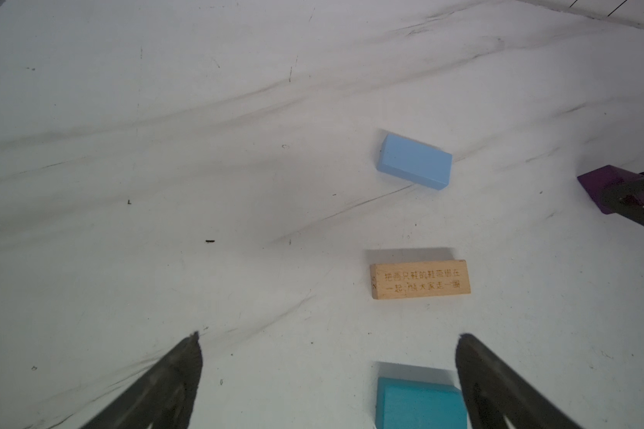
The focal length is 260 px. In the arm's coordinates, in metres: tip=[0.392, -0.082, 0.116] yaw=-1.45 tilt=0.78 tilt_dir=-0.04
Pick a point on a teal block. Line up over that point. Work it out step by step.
Teal block: pixel (412, 404)
Where the gripper would land: (295, 313)
Gap right in the picture: about 0.078 m
Gap up in the picture: about -0.054 m
Picture right, in the arm's axes = (cos(yaw), sin(yaw)) = (cos(-1.45), sin(-1.45)) = (0.121, -0.993)
Picture up, in the arm's axes = (-sin(yaw), cos(yaw)) = (0.993, 0.121)
Move = gap right * picture right + gap up * picture up = 0.078 * (0.121, -0.993) + (-0.054) * (0.993, 0.121) = (-0.044, -0.084) m
Goal = tip + move = (0.392, -0.082) + (-0.044, -0.084) = (0.348, -0.166) m
Length of the move = sqrt((-0.044)^2 + (-0.084)^2) = 0.095 m
Lined up before moving (within 0.02 m)? 0.095 >= 0.02, so no
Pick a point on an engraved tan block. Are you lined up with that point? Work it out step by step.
Engraved tan block: pixel (428, 278)
Where the gripper would land: (295, 313)
Gap right in the picture: about 0.098 m
Gap up in the picture: about 0.023 m
Picture right, in the arm's axes = (cos(yaw), sin(yaw)) = (cos(-1.45), sin(-1.45)) = (0.121, -0.993)
Picture up, in the arm's axes = (-sin(yaw), cos(yaw)) = (0.993, 0.121)
Move = gap right * picture right + gap up * picture up = 0.098 * (0.121, -0.993) + 0.023 * (0.993, 0.121) = (0.035, -0.095) m
Goal = tip + move = (0.392, -0.082) + (0.035, -0.095) = (0.427, -0.177) m
Length of the move = sqrt(0.035^2 + (-0.095)^2) = 0.101 m
Lined up (within 0.02 m)? 0.101 >= 0.02, so no
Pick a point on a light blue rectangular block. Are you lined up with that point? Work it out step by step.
Light blue rectangular block: pixel (412, 161)
Where the gripper would land: (295, 313)
Gap right in the picture: about 0.095 m
Gap up in the picture: about 0.112 m
Picture right, in the arm's axes = (cos(yaw), sin(yaw)) = (cos(-1.45), sin(-1.45)) = (0.121, -0.993)
Picture up, in the arm's axes = (-sin(yaw), cos(yaw)) = (0.993, 0.121)
Move = gap right * picture right + gap up * picture up = 0.095 * (0.121, -0.993) + 0.112 * (0.993, 0.121) = (0.123, -0.081) m
Goal = tip + move = (0.392, -0.082) + (0.123, -0.081) = (0.515, -0.163) m
Length of the move = sqrt(0.123^2 + (-0.081)^2) = 0.147 m
Lined up (within 0.02 m)? 0.147 >= 0.02, so no
